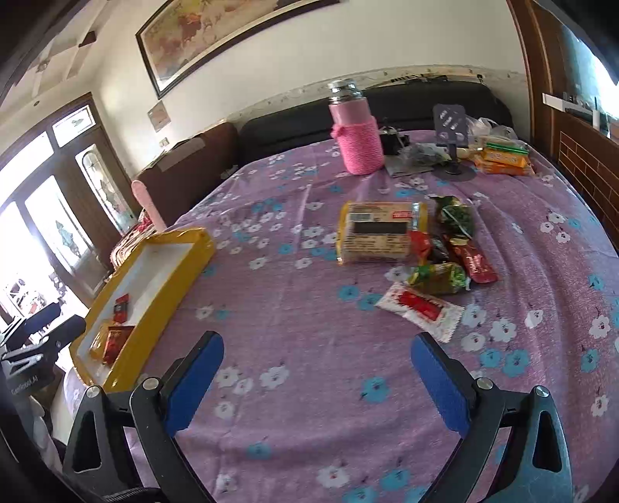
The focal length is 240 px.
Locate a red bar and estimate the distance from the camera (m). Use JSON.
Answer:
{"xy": [474, 259], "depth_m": 0.200}

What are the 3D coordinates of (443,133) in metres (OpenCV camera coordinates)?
(0.215, -0.223, 0.312)

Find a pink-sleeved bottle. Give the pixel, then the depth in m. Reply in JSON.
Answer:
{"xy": [358, 136], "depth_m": 0.367}

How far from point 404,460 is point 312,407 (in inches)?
3.24

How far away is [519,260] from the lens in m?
0.180

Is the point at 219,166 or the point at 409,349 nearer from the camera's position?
the point at 409,349

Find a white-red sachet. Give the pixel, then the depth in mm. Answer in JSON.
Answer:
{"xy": [420, 306], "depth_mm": 196}

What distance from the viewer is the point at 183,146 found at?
1.282 metres

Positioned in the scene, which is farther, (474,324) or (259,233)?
(259,233)

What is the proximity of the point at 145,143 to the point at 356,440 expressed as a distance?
3242mm

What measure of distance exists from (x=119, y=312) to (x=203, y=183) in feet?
4.615

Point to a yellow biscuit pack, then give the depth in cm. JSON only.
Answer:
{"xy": [381, 232], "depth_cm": 24.5}

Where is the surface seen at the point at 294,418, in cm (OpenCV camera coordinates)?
(-1.6, 11.8, 15.8)

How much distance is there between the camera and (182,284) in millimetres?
307

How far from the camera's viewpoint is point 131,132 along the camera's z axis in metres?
1.930

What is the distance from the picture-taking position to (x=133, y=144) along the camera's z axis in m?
2.076

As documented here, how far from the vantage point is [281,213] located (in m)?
0.389

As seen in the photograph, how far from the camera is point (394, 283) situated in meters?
0.226

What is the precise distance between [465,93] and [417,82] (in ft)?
1.056

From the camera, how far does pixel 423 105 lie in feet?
3.403

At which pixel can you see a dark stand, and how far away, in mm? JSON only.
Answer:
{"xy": [451, 124], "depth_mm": 298}

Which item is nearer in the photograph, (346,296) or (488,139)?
(346,296)
